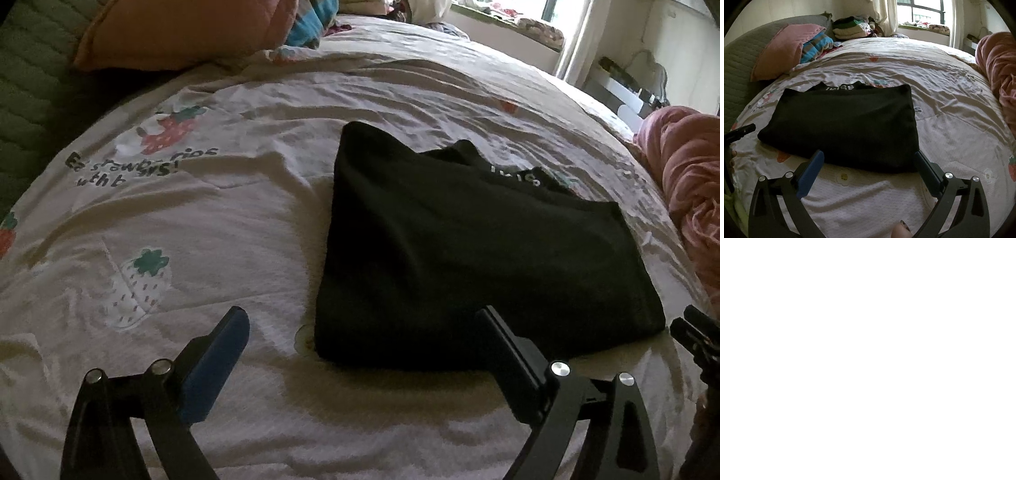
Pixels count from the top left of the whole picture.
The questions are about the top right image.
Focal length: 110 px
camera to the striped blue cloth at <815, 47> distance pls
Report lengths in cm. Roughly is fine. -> 61 centimetres.
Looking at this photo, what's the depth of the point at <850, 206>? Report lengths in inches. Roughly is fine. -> 5 inches.
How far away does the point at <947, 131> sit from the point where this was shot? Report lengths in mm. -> 196 millimetres.
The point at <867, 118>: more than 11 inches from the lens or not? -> No.
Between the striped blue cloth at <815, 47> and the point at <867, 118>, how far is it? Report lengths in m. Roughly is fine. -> 0.76 metres.
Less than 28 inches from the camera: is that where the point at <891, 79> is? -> Yes.
